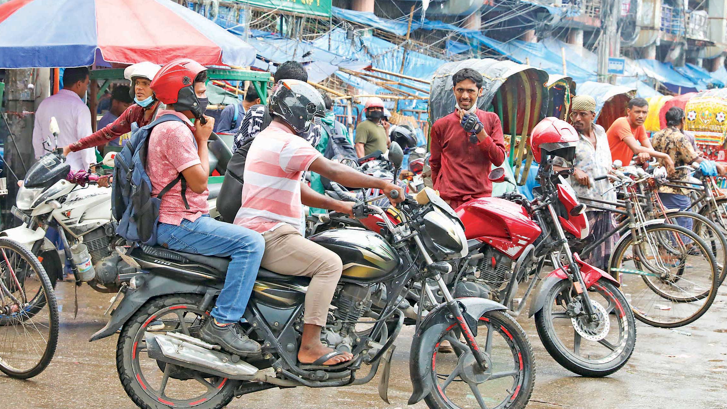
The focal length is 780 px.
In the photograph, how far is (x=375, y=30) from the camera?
92.5 ft

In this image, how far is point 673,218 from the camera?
23.8ft

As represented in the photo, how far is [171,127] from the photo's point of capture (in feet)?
12.4

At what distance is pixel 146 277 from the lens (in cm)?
370

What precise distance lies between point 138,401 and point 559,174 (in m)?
3.16

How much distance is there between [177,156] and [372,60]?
19.4 meters

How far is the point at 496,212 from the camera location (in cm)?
493

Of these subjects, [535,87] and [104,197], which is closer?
[104,197]

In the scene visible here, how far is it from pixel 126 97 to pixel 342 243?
480cm

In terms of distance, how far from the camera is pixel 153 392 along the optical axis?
3.76 metres

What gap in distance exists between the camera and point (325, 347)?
3.72 m

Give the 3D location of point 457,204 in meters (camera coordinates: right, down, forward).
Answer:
(0.68, 0.00, 5.68)

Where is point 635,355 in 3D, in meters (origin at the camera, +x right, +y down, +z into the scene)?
(1.89, 1.05, 5.48)

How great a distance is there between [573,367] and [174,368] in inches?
95.9

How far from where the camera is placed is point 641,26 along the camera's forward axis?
4167 centimetres

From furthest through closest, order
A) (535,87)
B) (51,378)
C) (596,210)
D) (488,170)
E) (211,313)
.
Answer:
(535,87) > (596,210) > (488,170) > (51,378) > (211,313)

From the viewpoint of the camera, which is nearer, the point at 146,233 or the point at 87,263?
the point at 146,233

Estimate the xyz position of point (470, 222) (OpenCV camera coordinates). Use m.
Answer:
(0.68, 0.11, 4.99)

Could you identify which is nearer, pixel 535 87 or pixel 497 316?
pixel 497 316

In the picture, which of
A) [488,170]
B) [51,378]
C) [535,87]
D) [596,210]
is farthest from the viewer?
[535,87]

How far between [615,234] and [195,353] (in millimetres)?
4353

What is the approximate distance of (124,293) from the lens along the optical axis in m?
3.79

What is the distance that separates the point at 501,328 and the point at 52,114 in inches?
193
